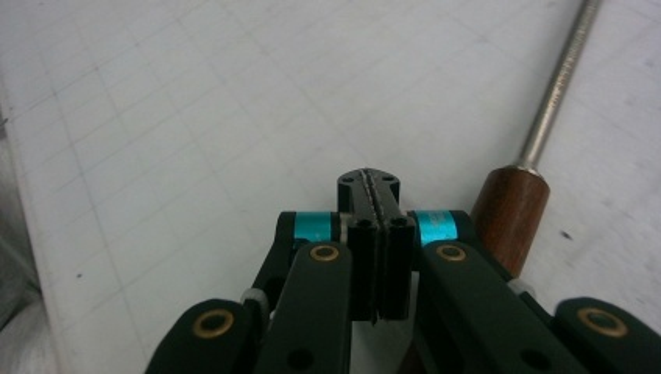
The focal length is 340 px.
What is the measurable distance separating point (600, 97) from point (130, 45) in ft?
0.693

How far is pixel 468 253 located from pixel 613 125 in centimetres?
8.6

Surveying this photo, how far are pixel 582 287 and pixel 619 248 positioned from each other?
0.053ft

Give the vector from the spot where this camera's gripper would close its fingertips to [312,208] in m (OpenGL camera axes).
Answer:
(-0.015, -0.001, -0.005)

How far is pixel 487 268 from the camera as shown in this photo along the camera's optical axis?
0.063 meters

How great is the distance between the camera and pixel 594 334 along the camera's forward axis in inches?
2.01

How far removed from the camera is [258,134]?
0.136 metres

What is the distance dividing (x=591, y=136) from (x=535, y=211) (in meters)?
0.037

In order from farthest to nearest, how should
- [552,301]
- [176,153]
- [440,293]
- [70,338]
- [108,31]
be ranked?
[108,31] > [176,153] > [70,338] > [552,301] > [440,293]

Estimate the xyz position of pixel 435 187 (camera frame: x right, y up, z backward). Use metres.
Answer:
(0.035, 0.000, -0.113)

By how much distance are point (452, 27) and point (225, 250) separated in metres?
0.127

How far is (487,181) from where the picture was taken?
0.357 ft

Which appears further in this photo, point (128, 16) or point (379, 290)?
point (128, 16)

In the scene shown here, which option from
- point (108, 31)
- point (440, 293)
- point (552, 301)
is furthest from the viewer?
point (108, 31)

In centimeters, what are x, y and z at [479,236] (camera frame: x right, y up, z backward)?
(3.8, -1.3, -8.7)

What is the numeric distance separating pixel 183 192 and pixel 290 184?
4.3cm

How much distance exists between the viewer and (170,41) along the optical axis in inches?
6.75

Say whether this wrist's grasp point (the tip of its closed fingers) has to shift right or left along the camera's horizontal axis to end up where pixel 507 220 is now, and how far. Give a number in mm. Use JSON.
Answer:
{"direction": "right", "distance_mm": 42}

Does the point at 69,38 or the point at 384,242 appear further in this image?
the point at 69,38

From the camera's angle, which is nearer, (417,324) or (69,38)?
(417,324)

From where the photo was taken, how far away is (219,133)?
140 millimetres

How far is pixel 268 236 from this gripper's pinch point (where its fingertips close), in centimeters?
3.2

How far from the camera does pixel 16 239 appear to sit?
0.781 feet

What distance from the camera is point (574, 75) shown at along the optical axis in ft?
0.399

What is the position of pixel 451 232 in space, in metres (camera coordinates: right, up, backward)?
(0.028, -0.011, -0.078)

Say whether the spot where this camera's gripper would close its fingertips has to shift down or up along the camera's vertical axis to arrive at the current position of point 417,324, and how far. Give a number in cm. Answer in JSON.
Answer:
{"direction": "down", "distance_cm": 2.4}

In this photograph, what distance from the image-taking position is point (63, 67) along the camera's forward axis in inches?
7.02
